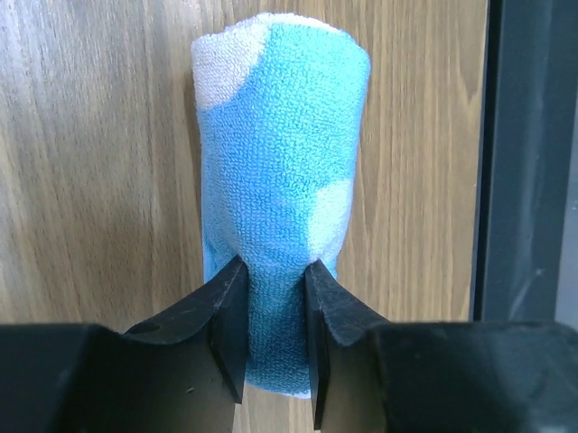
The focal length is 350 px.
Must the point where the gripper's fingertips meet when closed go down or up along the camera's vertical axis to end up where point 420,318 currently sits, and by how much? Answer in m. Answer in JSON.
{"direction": "down", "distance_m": 0.053}

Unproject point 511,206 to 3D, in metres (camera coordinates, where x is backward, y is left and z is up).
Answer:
(-0.292, -0.184, 0.013)

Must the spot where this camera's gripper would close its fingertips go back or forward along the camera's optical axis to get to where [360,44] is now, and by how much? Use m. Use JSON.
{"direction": "forward", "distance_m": 0.042}

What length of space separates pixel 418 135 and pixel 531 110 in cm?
13.8

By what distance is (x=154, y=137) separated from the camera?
0.14 metres

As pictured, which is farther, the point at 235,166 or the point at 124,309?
the point at 124,309

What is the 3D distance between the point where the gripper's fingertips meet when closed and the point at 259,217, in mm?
39

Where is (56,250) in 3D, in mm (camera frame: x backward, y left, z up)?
(-130, 87, -11)

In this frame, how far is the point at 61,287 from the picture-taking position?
0.434ft

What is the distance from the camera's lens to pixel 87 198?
13.3cm

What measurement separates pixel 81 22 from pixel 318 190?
0.10 meters

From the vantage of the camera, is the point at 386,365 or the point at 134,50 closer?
the point at 386,365

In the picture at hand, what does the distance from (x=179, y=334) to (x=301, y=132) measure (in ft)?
0.23

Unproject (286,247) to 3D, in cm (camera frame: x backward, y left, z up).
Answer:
(-11.8, 0.2, -0.9)

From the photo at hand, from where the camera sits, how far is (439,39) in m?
0.22

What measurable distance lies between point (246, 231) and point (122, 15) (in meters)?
0.10

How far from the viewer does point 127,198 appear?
0.461 feet

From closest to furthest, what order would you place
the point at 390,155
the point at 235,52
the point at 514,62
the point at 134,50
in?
the point at 235,52
the point at 134,50
the point at 390,155
the point at 514,62

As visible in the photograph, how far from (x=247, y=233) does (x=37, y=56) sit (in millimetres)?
95

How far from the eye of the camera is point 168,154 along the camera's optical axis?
0.15 metres

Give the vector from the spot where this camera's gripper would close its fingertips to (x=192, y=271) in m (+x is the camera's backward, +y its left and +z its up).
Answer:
(-0.009, 0.038, -0.006)

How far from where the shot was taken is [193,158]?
0.15 metres

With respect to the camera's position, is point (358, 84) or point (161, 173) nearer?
point (358, 84)

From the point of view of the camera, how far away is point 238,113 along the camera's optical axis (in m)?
0.11

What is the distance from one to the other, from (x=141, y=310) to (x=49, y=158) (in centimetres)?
6.9

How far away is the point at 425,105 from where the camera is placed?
8.82 inches

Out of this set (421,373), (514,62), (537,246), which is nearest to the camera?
(421,373)
